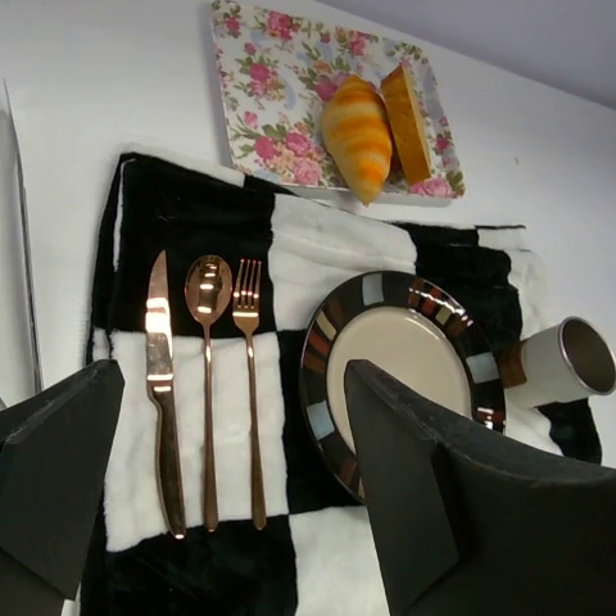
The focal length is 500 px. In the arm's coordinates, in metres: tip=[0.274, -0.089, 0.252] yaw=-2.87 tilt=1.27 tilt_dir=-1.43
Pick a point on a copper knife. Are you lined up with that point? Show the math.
Copper knife: at (159, 330)
Spot straight below the gripper: (114, 444)
Offset right in the picture ~ 0.026 m
Offset up in the picture ~ 0.086 m
Picture right, in the arm's axes = (cos(yaw), sin(yaw)) = (cos(-2.87), sin(-2.87)) = (-0.963, -0.268)
Picture up, in the arm's axes = (-sin(yaw), cos(yaw)) = (0.268, -0.963)
Move = offset right * picture right + offset up * picture up = 0.026 * (-0.963, -0.268) + 0.086 * (0.268, -0.963) = (-0.002, -0.090) m
Goal = tip + move = (0.274, -0.089) + (-0.002, -0.090) = (0.272, -0.179) m
Distance to move = sqrt((-0.002)**2 + (-0.090)**2) = 0.090 m
Lined up (within 0.02 m)? 0.090 >= 0.02, so no
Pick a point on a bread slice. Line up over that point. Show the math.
Bread slice: at (395, 86)
Spot straight below the gripper: (114, 444)
Offset right in the picture ~ 0.230 m
Offset up in the picture ~ 0.342 m
Picture right, in the arm's axes = (cos(yaw), sin(yaw)) = (cos(-2.87), sin(-2.87)) = (-0.963, -0.268)
Picture up, in the arm's axes = (-sin(yaw), cos(yaw)) = (0.268, -0.963)
Move = offset right * picture right + offset up * picture up = 0.230 * (-0.963, -0.268) + 0.342 * (0.268, -0.963) = (-0.130, -0.391) m
Goal = tip + move = (0.274, -0.089) + (-0.130, -0.391) = (0.144, -0.480) m
Distance to move = sqrt((-0.130)**2 + (-0.391)**2) = 0.412 m
Lined up before the move (within 0.02 m)? 0.412 >= 0.02, so no
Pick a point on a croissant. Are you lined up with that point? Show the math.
Croissant: at (353, 118)
Spot straight below the gripper: (114, 444)
Offset right in the picture ~ 0.199 m
Offset up in the picture ~ 0.316 m
Picture right, in the arm's axes = (cos(yaw), sin(yaw)) = (cos(-2.87), sin(-2.87)) = (-0.963, -0.268)
Picture up, in the arm's axes = (-sin(yaw), cos(yaw)) = (0.268, -0.963)
Move = offset right * picture right + offset up * picture up = 0.199 * (-0.963, -0.268) + 0.316 * (0.268, -0.963) = (-0.107, -0.358) m
Goal = tip + move = (0.274, -0.089) + (-0.107, -0.358) = (0.167, -0.447) m
Distance to move = sqrt((-0.107)**2 + (-0.358)**2) = 0.374 m
Lined up (within 0.02 m)? 0.374 >= 0.02, so no
